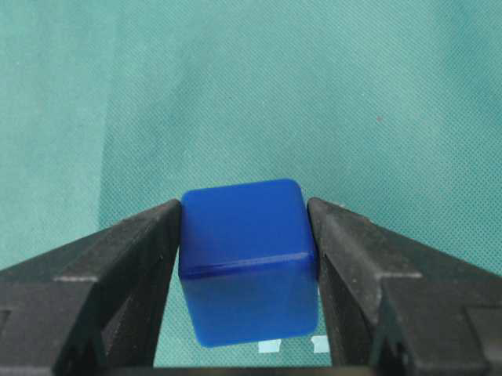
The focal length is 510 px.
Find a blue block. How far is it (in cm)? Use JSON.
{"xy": [248, 270], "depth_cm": 13.6}
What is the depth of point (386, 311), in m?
0.09
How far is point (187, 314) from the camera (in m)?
0.22
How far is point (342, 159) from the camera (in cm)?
22.6
